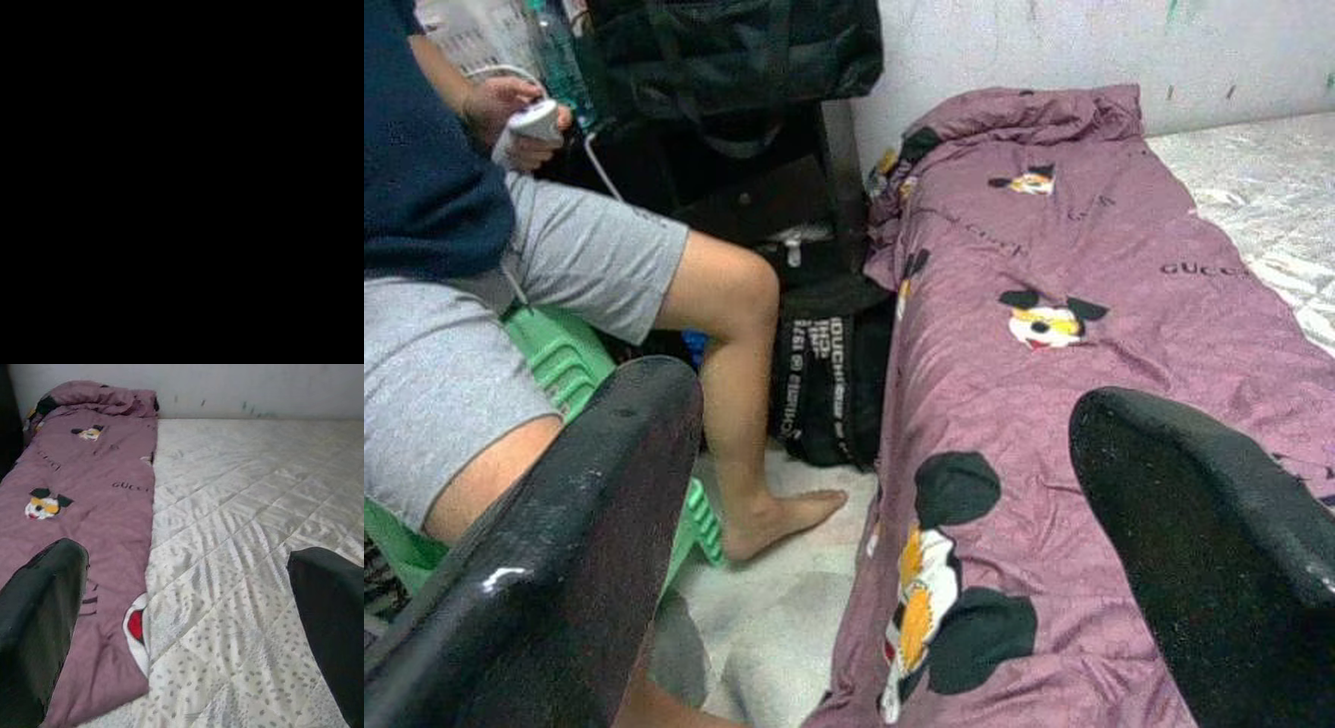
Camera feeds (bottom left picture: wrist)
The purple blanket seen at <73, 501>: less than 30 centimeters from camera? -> Nope.
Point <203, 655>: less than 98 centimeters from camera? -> Yep.
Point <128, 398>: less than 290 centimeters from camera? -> Yep.
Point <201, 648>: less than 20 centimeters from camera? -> Nope.
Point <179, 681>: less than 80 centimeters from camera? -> Yep.
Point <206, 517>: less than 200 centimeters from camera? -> Yep.
